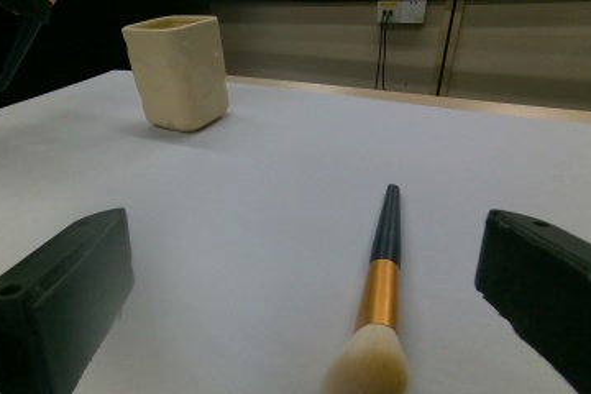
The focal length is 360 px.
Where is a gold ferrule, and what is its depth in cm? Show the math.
Location: (378, 312)
Opposite edges: (363, 294), (398, 294)
Span in pixels = 398 − 363 = 35 px
True span ≈ 1.6 cm
Distance from the camera = focal length × true span / span in pixels = 360 × 1.6 / 35 = 16.5 cm
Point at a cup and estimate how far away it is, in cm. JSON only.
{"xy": [173, 43], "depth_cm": 33.9}
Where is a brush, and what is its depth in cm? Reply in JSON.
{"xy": [368, 370], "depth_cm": 13.5}
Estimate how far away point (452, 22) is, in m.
1.255
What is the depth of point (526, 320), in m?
0.079
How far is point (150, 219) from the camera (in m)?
0.268
